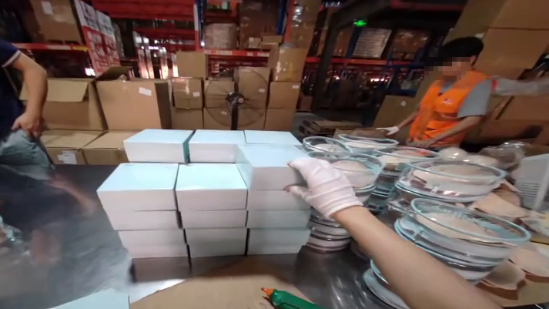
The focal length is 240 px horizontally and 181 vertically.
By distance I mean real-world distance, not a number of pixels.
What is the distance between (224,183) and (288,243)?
0.244 m

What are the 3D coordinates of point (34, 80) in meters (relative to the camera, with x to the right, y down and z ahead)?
(-0.772, -0.321, 0.766)

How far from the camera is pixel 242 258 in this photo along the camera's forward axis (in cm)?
51.6

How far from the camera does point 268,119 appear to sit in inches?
107.81

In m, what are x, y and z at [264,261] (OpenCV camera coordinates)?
(-0.019, 0.327, 0.521)

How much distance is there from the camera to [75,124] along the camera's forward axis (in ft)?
4.463

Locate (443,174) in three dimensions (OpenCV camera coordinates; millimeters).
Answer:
(331, 58, 552)

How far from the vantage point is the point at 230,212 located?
44.5 centimetres

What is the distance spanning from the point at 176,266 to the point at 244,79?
8.120 ft

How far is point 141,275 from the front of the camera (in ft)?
1.527

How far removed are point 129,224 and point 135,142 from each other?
0.224 meters

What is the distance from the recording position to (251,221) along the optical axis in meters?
0.467

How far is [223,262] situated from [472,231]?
49.9 centimetres

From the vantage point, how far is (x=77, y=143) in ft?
4.259

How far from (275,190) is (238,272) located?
0.264 metres

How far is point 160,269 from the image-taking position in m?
0.480

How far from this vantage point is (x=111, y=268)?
16.98 inches
